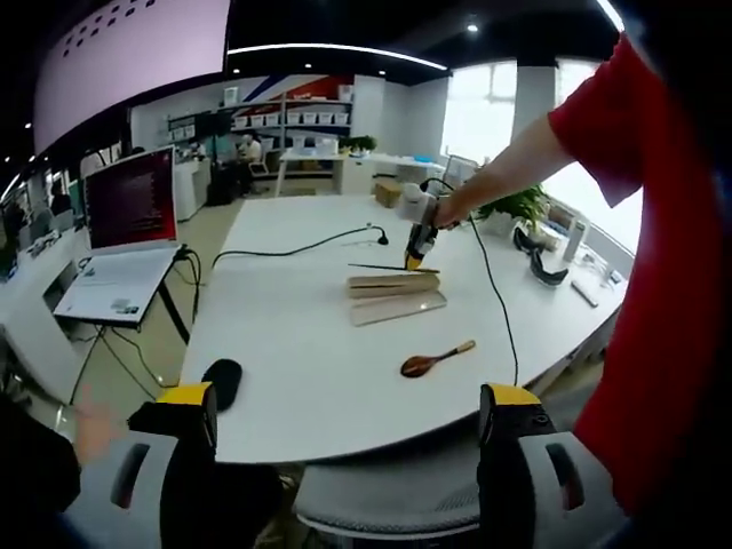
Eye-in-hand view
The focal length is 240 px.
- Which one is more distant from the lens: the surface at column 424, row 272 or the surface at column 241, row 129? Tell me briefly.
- It's the surface at column 241, row 129.
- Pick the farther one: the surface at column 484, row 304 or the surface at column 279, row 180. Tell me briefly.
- I think the surface at column 279, row 180.
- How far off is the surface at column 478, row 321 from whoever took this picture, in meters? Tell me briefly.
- About 0.518 meters from the camera.
